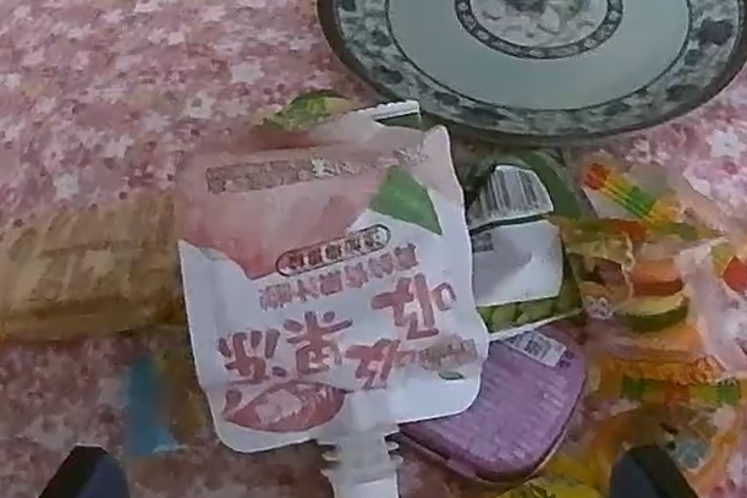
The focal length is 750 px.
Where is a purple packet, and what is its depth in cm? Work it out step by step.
Location: (510, 400)
Opposite edges: (450, 468), (577, 344)
Size in pixels = sqrt((577 - 450)**2 + (468 - 344)**2) = 177 px
True size ~ 4.8 cm
Distance = focal length * true size / size in pixels = 750 * 4.8 / 177 = 20.3 cm
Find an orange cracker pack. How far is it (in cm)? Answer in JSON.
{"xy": [77, 272], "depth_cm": 22.2}
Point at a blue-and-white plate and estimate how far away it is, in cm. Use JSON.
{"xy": [534, 3], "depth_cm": 28.8}
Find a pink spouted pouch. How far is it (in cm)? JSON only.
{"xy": [328, 290], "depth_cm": 17.0}
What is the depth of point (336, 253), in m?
0.172
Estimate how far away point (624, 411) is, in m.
0.188
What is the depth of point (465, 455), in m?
0.184
